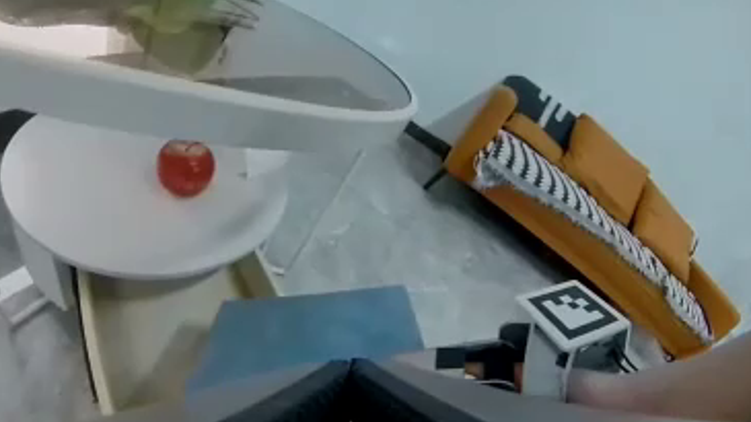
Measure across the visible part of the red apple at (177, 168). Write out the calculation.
True span ≈ 7.8 cm
Endpoints: (157, 168), (215, 168)
Apparent span = 215 − 157 = 58 px
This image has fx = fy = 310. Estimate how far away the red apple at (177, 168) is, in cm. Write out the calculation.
Distance = focal length × true span ÷ apparent span = 310 × 7.8 ÷ 58 = 41.7 cm
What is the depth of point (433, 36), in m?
1.652
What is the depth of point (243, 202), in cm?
46.9
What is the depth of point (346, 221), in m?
0.936
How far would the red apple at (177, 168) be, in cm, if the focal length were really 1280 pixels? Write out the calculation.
Distance = focal length × true span ÷ apparent span = 1280 × 7.8 ÷ 58 = 172.1 cm
